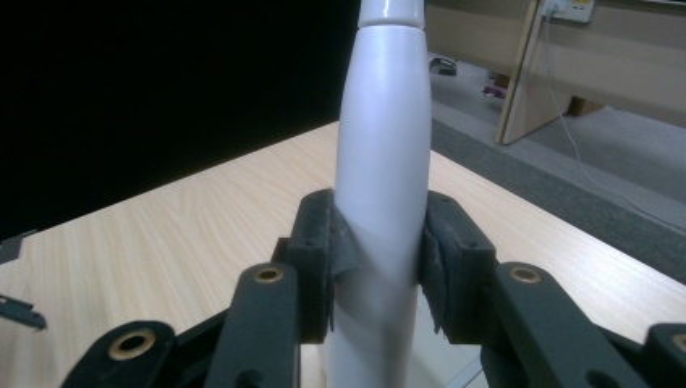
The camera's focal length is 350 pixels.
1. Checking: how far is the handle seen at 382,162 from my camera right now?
about 8.6 centimetres
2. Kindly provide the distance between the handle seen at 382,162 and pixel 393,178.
about 0.5 centimetres
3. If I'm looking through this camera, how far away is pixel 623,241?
about 119.0 centimetres
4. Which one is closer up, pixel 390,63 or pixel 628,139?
pixel 390,63
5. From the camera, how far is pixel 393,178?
about 8.6 centimetres
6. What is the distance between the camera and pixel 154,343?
about 5.8 centimetres
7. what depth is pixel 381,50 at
about 8.4 centimetres
